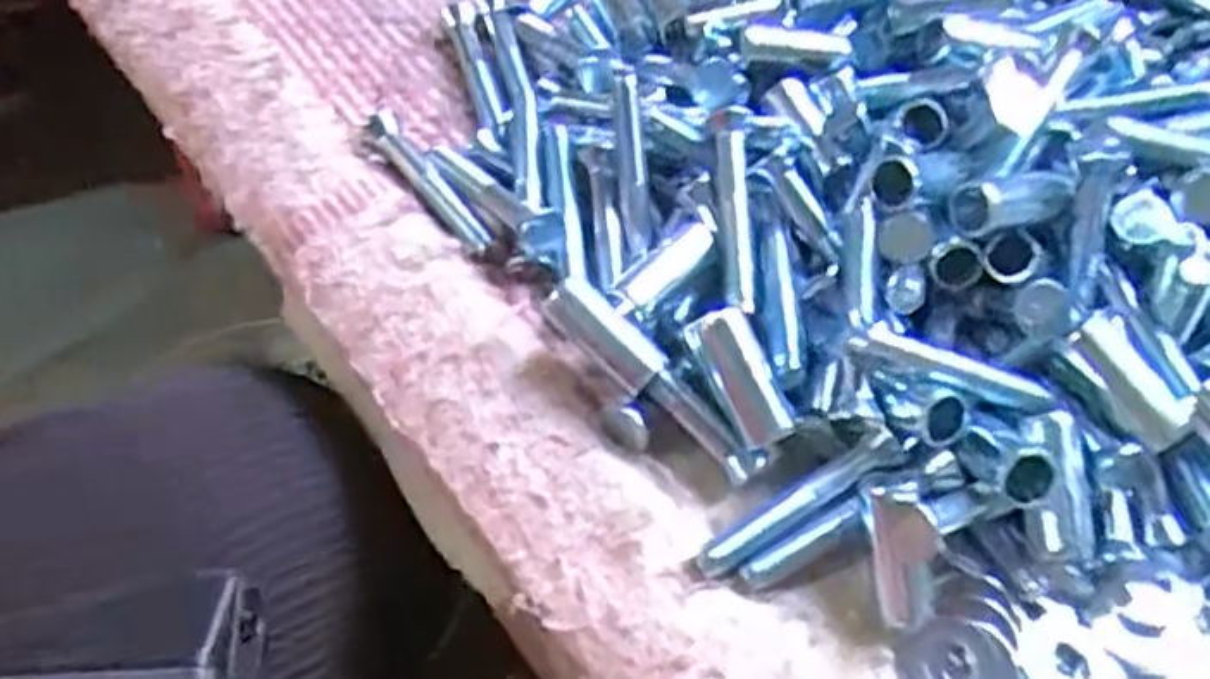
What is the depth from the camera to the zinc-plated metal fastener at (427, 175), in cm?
30.5
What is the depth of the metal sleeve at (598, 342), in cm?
27.8
